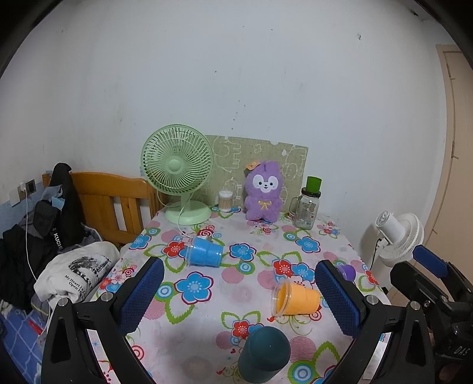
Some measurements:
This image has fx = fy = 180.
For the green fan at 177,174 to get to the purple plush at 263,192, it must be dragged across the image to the right.
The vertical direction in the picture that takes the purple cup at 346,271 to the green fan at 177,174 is up.
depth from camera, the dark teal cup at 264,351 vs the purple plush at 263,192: closer
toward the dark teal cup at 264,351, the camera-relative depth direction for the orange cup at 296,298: closer
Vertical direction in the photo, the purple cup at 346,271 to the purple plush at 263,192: up.
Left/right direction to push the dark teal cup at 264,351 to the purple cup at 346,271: right.
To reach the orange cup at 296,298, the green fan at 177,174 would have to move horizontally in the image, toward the right.
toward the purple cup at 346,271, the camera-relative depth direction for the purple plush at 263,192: closer
